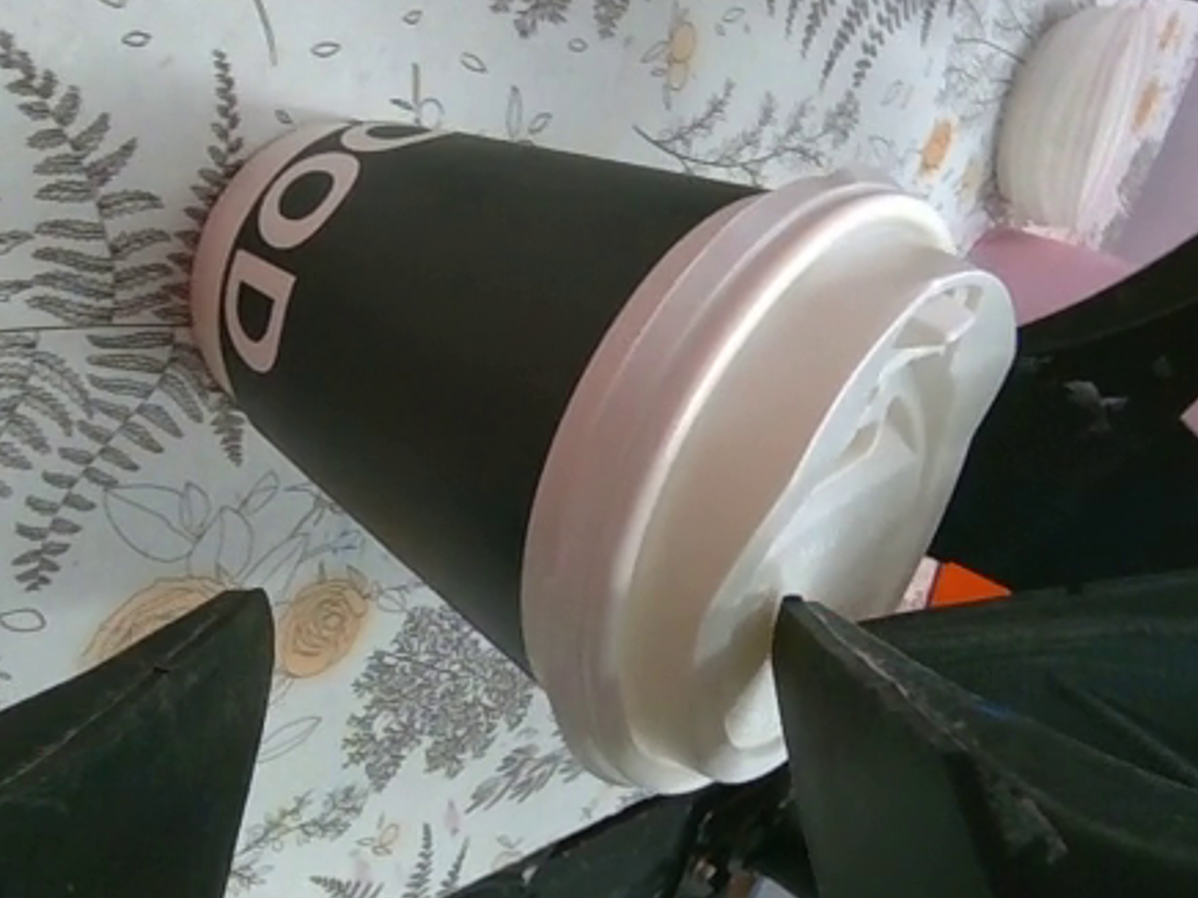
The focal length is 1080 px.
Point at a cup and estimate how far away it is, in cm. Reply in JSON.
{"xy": [638, 405], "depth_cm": 12.0}
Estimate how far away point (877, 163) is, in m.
0.377
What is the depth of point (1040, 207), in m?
0.457
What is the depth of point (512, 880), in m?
0.394
